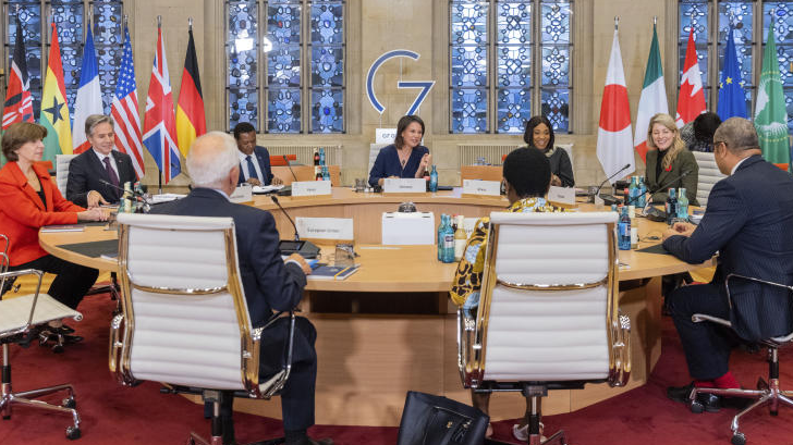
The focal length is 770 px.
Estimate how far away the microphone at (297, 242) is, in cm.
339.3
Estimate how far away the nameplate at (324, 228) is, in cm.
344.7
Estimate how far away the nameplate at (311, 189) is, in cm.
510.9
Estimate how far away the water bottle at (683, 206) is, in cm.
409.4
